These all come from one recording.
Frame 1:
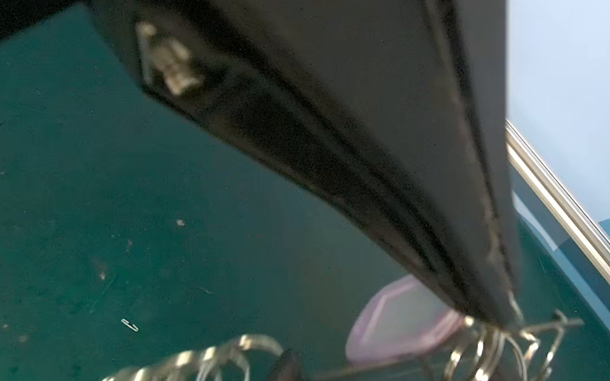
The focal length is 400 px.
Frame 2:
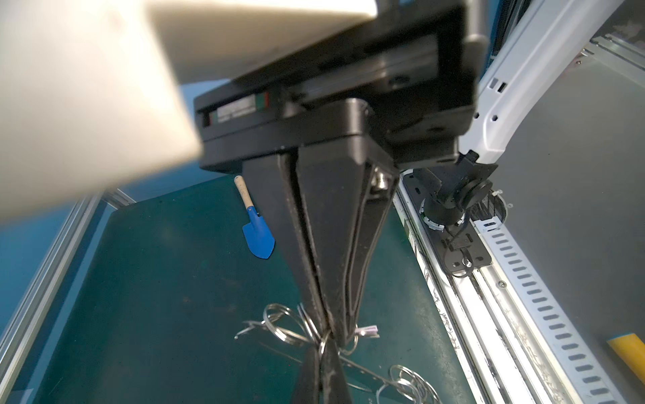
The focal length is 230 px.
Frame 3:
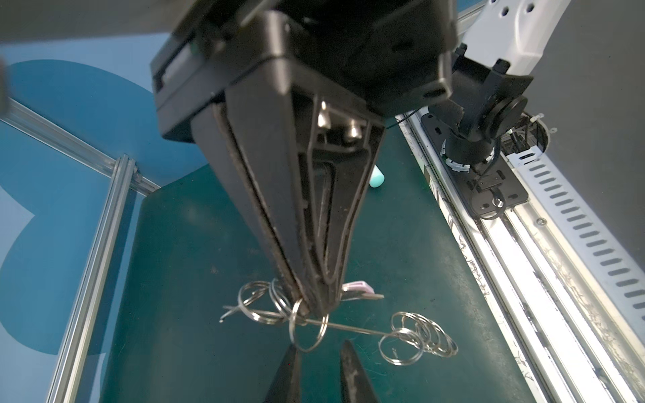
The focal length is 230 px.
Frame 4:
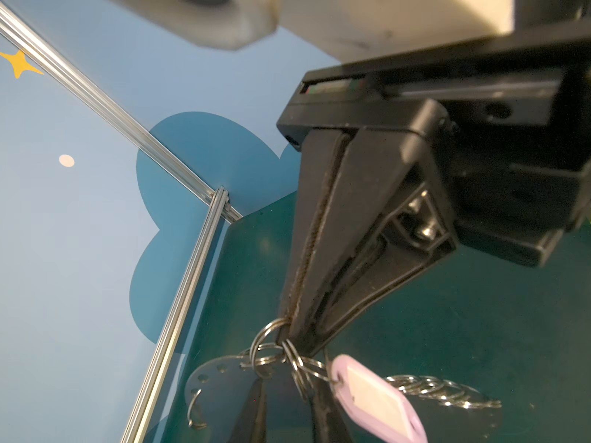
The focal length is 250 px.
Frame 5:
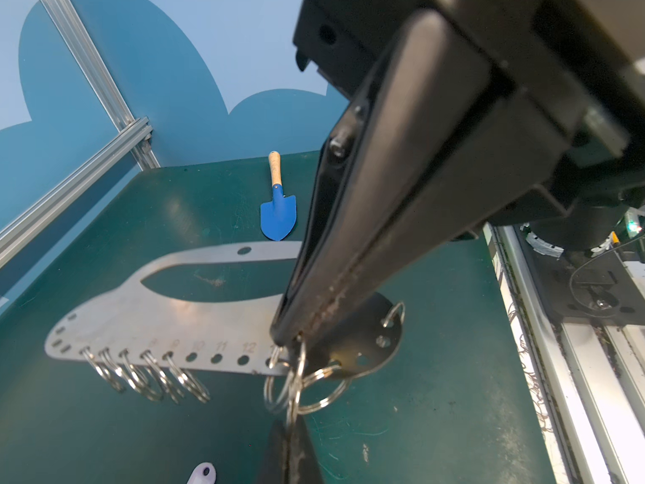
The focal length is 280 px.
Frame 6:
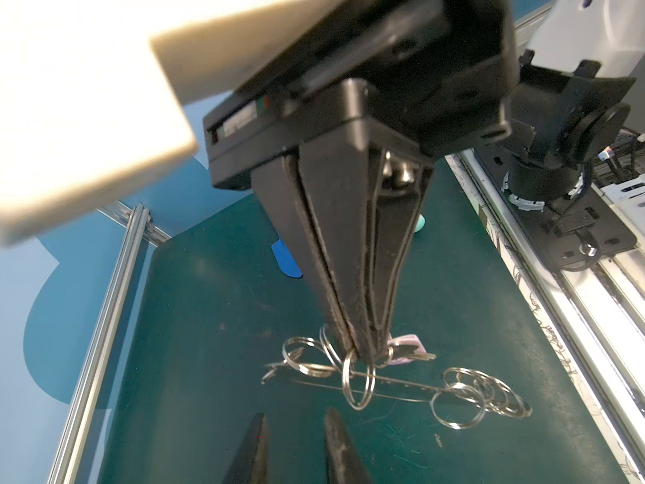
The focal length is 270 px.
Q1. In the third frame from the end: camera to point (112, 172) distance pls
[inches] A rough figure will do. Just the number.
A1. 22

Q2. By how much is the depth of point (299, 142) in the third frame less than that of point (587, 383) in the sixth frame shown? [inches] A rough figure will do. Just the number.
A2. 8

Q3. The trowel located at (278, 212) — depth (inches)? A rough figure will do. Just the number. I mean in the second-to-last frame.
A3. 18

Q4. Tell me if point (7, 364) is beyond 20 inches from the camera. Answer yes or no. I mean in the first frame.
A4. no

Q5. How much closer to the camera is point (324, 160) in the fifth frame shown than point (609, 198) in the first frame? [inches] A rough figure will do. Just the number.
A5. 16

